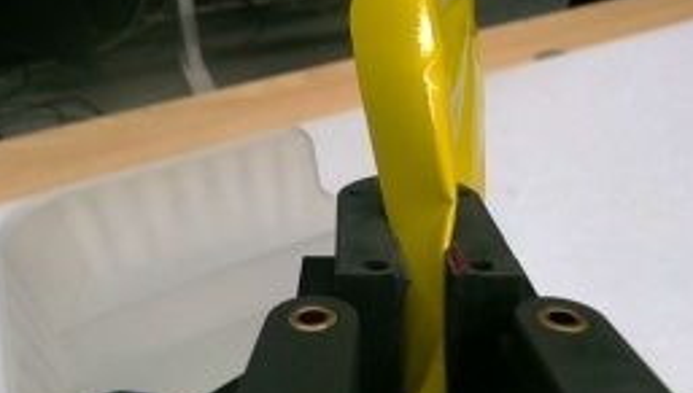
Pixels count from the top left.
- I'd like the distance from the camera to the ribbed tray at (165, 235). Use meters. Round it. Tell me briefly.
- That's 0.25m.
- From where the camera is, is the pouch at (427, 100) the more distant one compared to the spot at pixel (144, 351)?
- no
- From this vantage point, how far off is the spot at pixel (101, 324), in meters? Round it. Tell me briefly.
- The depth is 0.24m.
